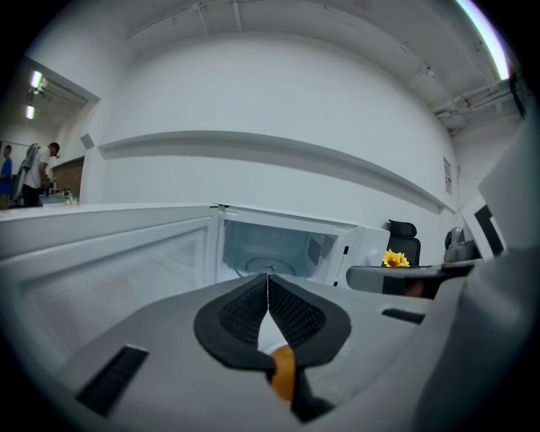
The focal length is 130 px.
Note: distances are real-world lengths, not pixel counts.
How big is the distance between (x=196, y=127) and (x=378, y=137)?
1.506 meters

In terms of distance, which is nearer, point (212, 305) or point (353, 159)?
point (212, 305)

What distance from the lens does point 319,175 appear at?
994 millimetres

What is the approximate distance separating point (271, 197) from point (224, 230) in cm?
73.0

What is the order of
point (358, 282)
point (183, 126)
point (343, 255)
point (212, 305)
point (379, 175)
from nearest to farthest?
point (212, 305)
point (358, 282)
point (343, 255)
point (183, 126)
point (379, 175)

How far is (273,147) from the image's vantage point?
95.7 centimetres

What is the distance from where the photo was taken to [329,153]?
0.893 m

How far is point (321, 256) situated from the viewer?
36.2 centimetres

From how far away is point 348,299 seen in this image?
5.6cm

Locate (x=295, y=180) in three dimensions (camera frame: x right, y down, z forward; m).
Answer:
(0.209, -0.270, 0.995)

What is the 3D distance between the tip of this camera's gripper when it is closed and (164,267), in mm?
159

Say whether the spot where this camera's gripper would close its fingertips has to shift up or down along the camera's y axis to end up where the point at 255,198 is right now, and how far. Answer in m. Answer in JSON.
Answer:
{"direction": "up", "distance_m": 0.179}

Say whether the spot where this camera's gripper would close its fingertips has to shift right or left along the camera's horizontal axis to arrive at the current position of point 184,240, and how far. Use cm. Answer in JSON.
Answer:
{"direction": "left", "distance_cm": 14.3}

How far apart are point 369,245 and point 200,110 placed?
1279 millimetres

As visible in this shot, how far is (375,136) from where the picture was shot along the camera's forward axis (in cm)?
81.2

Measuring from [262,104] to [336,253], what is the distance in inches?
41.29

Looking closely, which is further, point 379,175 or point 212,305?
point 379,175

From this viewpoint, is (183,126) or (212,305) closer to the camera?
(212,305)

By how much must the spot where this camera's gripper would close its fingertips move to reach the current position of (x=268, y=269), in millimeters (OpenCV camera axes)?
(-11, 139, 313)

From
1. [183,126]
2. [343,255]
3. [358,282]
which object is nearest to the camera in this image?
[358,282]

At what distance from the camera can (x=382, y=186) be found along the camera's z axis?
1.016 metres

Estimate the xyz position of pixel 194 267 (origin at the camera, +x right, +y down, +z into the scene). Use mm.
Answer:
(-145, 102, 216)

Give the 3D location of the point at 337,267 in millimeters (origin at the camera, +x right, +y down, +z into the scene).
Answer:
(178, 140, 296)

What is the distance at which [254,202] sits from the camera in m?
1.006

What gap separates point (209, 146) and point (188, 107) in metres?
0.384

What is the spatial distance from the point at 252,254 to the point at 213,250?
276 millimetres

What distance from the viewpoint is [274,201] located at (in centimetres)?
100.9
